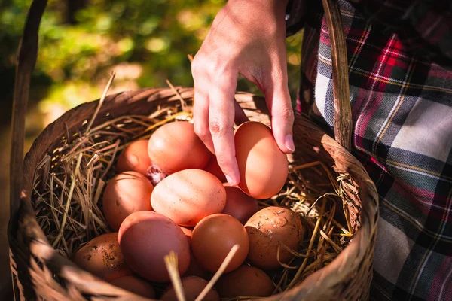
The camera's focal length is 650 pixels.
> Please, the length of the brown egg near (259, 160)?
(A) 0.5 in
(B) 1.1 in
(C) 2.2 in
C
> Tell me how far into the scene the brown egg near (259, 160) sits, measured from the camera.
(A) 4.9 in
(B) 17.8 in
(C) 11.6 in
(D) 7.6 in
B
